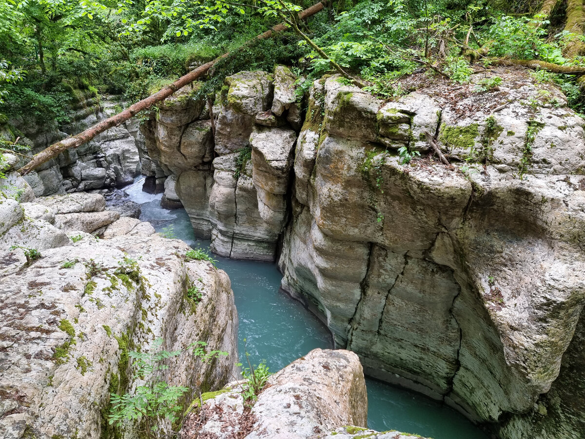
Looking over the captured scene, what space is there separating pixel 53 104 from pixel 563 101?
63.3 ft

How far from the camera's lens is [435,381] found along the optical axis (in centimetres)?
804

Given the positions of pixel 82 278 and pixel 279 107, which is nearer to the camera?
pixel 82 278

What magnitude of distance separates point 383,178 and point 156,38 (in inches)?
577

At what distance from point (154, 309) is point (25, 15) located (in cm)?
1484

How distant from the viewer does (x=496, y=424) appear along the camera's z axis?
6949 mm

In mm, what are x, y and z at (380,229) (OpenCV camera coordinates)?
(1907, 215, 6547)

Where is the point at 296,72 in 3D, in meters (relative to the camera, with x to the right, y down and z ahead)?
(0.12, -4.86, 10.08)

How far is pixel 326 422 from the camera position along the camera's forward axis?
10.3ft

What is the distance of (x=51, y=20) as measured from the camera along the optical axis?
14.5m

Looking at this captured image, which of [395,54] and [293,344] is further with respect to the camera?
[293,344]

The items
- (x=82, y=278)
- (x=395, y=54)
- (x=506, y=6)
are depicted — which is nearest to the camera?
(x=82, y=278)

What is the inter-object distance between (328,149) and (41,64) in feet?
56.5

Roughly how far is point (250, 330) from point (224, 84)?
863 cm

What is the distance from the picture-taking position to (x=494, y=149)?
4887 millimetres

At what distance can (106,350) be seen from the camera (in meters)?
3.44

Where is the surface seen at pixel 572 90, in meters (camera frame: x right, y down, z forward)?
(4.90, -2.25, 5.31)

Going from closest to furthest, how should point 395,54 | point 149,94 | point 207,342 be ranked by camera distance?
point 207,342 < point 395,54 < point 149,94

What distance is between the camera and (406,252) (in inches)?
266

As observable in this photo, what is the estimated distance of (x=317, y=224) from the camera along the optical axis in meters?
7.29

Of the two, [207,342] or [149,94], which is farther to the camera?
[149,94]

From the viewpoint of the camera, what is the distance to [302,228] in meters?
9.82

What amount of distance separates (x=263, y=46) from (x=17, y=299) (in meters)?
10.7
